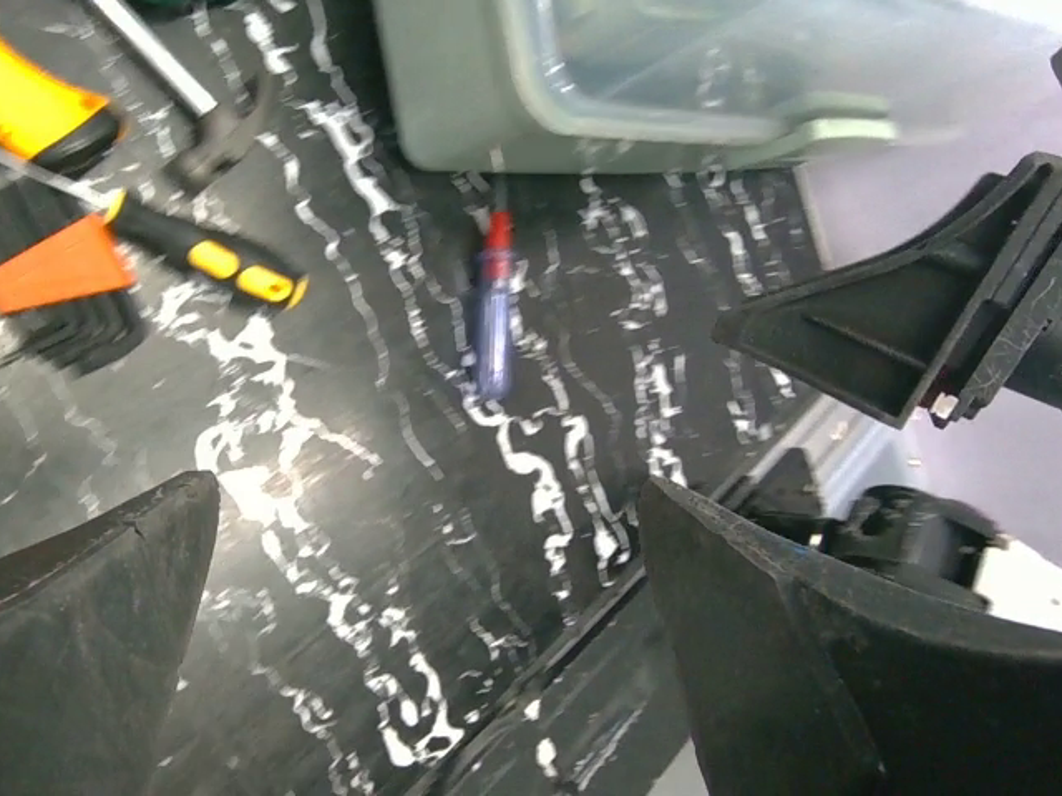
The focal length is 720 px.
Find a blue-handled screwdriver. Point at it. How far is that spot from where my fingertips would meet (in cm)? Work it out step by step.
Where the fingertips would meet: at (425, 490), depth ≈ 14.9 cm
Blue-handled screwdriver: at (495, 257), depth ≈ 39.4 cm
Ahead = object depth − fingertip depth = 39.4 − 14.9 = 24.5 cm
Right of the fingertips ≈ 3.4 cm
Down from the fingertips ≈ -9.8 cm
Straight-line distance = √(ahead² + right² + down²) = √(24.5² + 3.4² + (-9.8)²) = 26.6 cm
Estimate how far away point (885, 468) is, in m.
0.669
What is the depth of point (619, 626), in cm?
46.2
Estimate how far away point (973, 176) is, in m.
0.559
